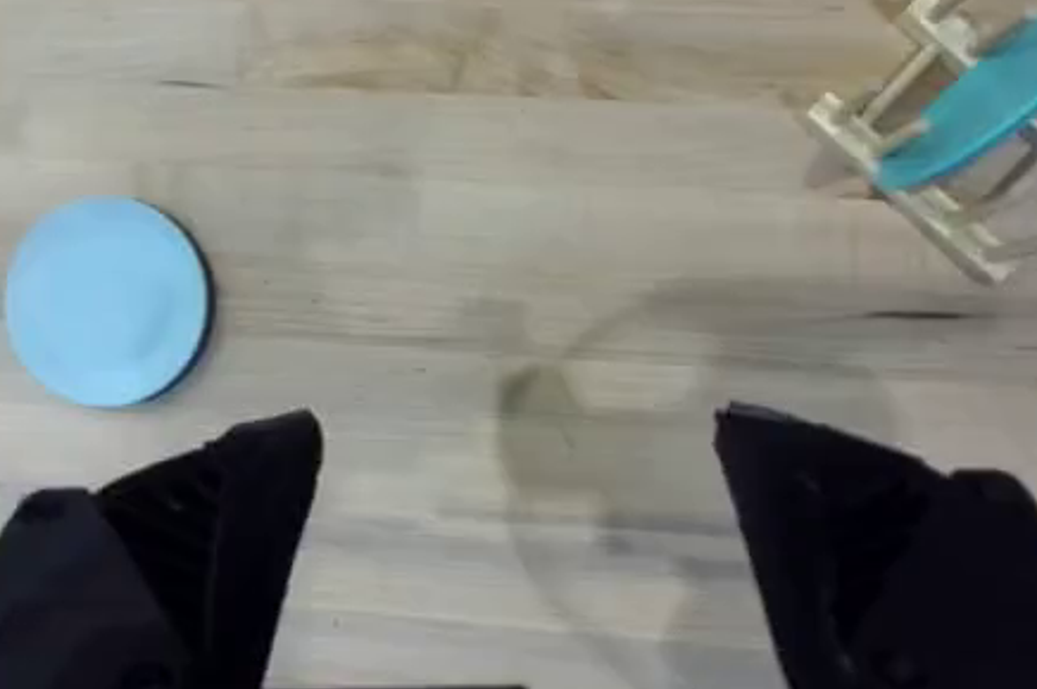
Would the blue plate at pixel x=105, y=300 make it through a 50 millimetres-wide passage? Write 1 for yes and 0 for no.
0
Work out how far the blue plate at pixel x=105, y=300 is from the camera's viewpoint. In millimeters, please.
475
